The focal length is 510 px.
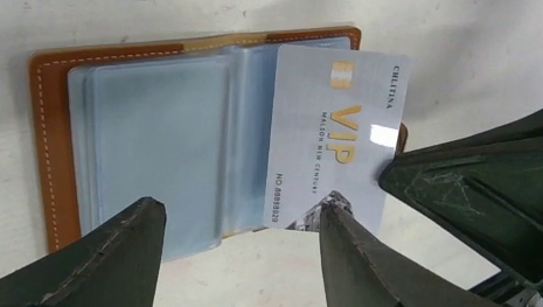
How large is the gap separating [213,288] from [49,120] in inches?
5.30

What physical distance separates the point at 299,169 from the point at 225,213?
4.5 centimetres

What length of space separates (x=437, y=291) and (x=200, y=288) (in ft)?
0.662

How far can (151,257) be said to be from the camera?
0.134 meters

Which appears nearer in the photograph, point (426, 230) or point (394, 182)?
point (394, 182)

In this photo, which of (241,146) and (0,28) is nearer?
(0,28)

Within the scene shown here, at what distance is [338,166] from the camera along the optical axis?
22.3 centimetres

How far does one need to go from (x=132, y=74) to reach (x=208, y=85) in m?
0.035

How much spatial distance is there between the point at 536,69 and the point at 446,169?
237mm

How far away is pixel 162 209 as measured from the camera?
15.1 centimetres

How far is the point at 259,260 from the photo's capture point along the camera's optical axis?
287mm

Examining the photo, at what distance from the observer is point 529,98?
15.91 inches

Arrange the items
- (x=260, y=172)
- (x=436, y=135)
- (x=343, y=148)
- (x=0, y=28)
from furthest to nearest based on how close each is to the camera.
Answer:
(x=436, y=135)
(x=260, y=172)
(x=343, y=148)
(x=0, y=28)

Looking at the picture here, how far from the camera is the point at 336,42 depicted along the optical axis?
0.246 meters

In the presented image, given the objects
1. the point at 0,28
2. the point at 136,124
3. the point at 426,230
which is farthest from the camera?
the point at 426,230

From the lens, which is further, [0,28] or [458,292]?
[0,28]

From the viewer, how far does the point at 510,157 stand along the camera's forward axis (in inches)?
8.06

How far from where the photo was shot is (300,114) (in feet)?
0.725

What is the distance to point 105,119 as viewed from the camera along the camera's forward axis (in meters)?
0.188

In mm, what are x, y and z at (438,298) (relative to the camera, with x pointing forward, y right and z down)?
(79, 26, 22)

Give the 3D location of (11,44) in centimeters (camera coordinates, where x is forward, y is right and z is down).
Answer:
(16.6, -8.7, -3.6)

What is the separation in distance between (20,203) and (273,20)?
130 mm

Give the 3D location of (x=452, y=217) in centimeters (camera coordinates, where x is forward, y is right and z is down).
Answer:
(21.9, 7.7, 2.8)
